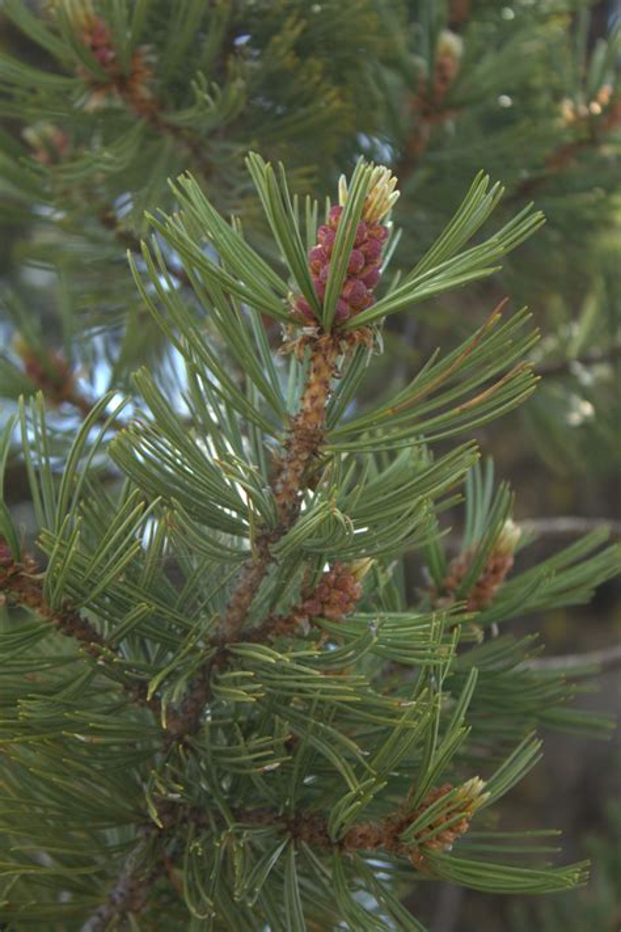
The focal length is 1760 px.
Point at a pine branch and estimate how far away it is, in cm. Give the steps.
Position in the image: (252, 576)
Opposite edges: (100, 927), (336, 340)
Size in pixels = √((336 − 100)² + (927 − 340)²) = 633 px
Actual size ≈ 17.1 cm
Depth = focal length × actual size / size in pixels = 1760 × 17.1 / 633 = 47.5 cm
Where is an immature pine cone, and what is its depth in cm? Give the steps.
Position in the image: (359, 253)
Opposite edges: (315, 323), (385, 168)
Size in pixels = √((385 − 315)² + (323 − 168)²) = 170 px
Actual size ≈ 4.5 cm
Depth = focal length × actual size / size in pixels = 1760 × 4.5 / 170 = 46.6 cm
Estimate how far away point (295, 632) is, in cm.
49.1
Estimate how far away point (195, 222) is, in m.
0.453
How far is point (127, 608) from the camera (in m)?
0.489
